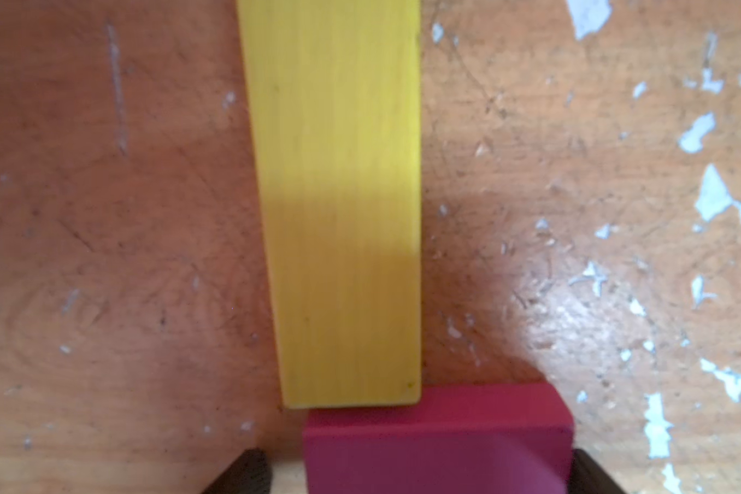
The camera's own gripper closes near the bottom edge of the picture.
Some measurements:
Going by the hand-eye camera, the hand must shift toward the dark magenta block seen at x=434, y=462 up.
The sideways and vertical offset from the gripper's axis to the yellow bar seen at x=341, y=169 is 1.2 cm left and 7.2 cm up.
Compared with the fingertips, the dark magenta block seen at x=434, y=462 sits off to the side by 0.5 cm right.
